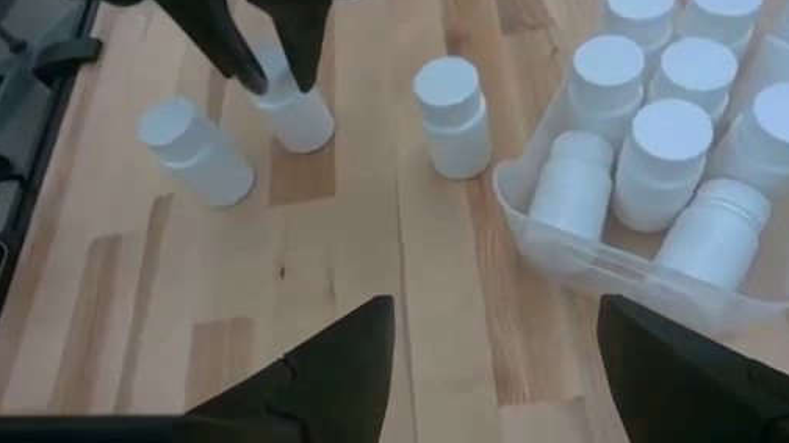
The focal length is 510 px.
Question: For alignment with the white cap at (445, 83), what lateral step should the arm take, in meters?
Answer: 0.014 meters left or so.

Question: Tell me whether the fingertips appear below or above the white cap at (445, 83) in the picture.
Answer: The fingertips appear below the white cap at (445, 83) in the picture.

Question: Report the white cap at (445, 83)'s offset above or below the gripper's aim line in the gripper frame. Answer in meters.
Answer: Move the gripper 0.032 meters up.

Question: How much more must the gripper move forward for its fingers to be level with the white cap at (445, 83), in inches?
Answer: Something like 7.4 inches.

